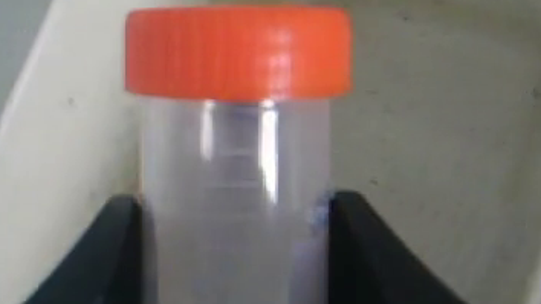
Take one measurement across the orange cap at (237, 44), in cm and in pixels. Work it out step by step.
Real span ≈ 1.2 cm
Edge pixels: (237, 102), (238, 6)
Apparent span = sqrt((238 - 237)^2 + (102 - 6)^2) = 96 px
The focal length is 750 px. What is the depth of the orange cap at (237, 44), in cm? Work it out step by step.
Depth = focal length * real span / apparent span = 750 * 1.2 / 96 = 9.4 cm
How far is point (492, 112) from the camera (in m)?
0.32
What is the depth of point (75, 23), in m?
0.27
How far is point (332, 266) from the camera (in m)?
0.10
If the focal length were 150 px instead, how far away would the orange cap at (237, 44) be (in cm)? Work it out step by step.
Depth = focal length * real span / apparent span = 150 * 1.2 / 96 = 1.9 cm
